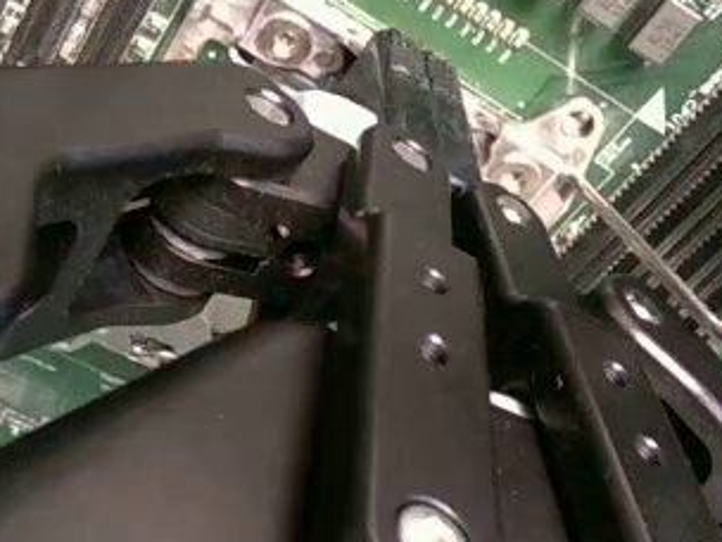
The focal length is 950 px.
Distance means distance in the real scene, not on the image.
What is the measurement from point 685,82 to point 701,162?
15 mm

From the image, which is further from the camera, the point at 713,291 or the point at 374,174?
the point at 713,291

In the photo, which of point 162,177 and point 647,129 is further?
point 647,129

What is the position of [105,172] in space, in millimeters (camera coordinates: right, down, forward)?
(-25, -10, 93)

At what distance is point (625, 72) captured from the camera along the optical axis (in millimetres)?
162

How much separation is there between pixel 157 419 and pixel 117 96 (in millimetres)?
41

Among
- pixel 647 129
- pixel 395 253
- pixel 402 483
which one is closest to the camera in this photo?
pixel 402 483

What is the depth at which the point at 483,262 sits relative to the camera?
121 millimetres

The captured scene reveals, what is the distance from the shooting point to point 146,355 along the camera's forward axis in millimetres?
200

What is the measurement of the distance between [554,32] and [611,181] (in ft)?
0.11

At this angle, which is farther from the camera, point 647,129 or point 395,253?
point 647,129

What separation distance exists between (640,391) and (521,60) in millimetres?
76

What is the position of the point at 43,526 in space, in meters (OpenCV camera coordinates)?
(-0.021, 0.017, 0.061)

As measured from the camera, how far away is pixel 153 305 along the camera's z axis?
4.46 inches

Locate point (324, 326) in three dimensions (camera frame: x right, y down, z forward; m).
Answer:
(-0.004, 0.006, 0.095)

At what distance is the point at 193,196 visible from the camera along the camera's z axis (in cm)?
11.1

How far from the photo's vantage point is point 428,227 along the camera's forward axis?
110 mm

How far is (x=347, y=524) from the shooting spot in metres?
0.07

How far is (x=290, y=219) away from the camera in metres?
0.12

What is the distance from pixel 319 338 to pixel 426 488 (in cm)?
2.4

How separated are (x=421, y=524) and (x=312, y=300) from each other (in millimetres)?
45

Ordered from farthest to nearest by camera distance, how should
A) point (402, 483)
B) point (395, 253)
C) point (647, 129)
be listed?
point (647, 129) > point (395, 253) > point (402, 483)

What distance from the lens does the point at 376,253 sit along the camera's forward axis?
0.10m
